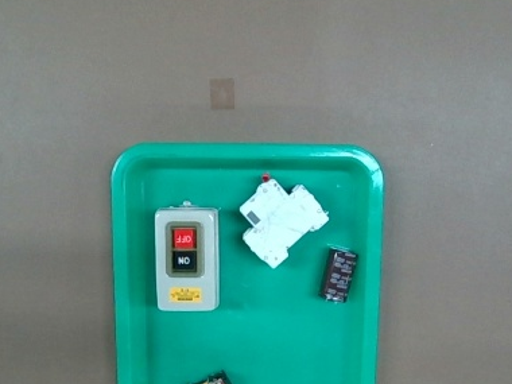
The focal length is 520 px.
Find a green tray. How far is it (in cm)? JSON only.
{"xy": [297, 353], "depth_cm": 55.7}
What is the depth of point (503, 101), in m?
0.516
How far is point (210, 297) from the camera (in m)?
0.497
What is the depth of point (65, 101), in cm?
51.8
